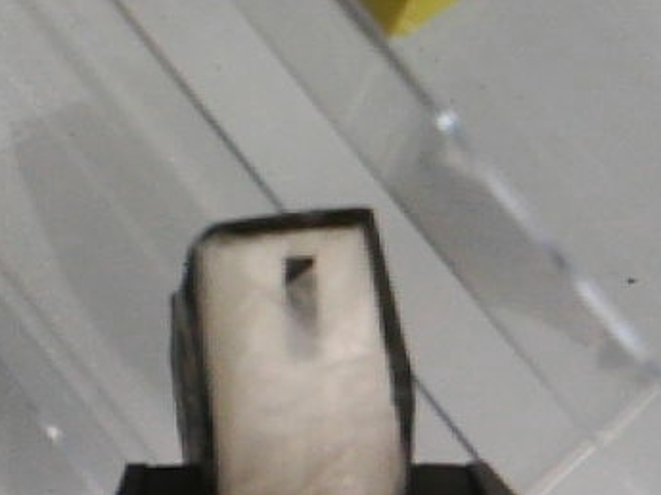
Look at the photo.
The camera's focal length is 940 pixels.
How far away does the spot at pixel (340, 350) sit from the point where this was shot, in meters? Roughly is fine. Number only. Answer: 0.10
Which is closer to the camera if you compare the spot at pixel (386, 338) and the spot at pixel (100, 449)? Answer: spot at pixel (386, 338)
If I'm looking through this camera, how far away is the spot at pixel (489, 223), in meters? Roughly is fine. Number only. Answer: 0.28
The spot at pixel (20, 474) and the spot at pixel (485, 108): how much farther off is the second one, in meters? Roughly is fine. Number only. Answer: 0.04
Give the depth of the spot at pixel (430, 380) relative to the camera. Answer in meters. Roughly is fine. Number only. Answer: 0.26
how far is it the spot at pixel (386, 338) to the spot at pixel (489, 223)
Answer in meters. Roughly is fine. Number only. Answer: 0.18
